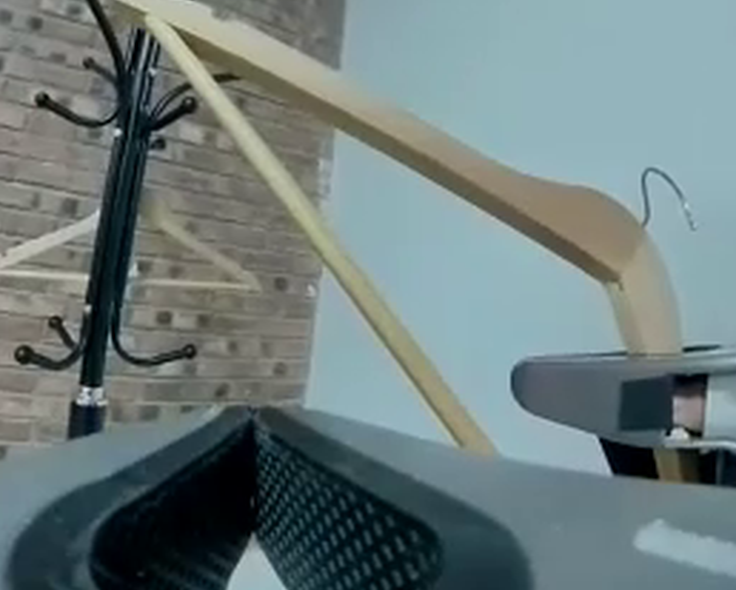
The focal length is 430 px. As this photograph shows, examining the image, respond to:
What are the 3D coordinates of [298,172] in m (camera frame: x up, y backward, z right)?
(0.328, -1.114, -0.179)

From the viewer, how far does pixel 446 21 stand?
2.913 feet

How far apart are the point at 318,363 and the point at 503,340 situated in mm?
548

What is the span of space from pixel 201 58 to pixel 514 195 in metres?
0.14

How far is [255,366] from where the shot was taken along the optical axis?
1101mm

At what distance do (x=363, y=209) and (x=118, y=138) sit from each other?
0.69 metres

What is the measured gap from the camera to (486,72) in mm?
815

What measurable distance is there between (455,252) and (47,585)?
2.821 ft

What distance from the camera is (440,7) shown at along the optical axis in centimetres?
89.4

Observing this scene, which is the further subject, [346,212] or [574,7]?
[346,212]

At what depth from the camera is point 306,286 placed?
3.849 ft

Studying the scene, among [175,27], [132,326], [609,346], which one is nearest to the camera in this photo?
[175,27]

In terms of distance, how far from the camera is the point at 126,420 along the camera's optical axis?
899 millimetres

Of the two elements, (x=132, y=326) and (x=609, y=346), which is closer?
(x=609, y=346)

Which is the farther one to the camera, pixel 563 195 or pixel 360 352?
pixel 360 352

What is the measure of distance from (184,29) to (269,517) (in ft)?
0.55

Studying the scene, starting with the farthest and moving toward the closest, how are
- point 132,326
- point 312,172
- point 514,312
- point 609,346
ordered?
point 312,172, point 132,326, point 514,312, point 609,346

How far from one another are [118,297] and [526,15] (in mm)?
876

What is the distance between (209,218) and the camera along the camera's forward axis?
968 millimetres

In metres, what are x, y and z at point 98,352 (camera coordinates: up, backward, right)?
(-0.087, -0.484, -0.336)

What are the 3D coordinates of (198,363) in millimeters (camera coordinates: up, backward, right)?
(-178, -998, -400)

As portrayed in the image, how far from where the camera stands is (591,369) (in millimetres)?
178

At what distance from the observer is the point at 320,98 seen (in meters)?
0.15
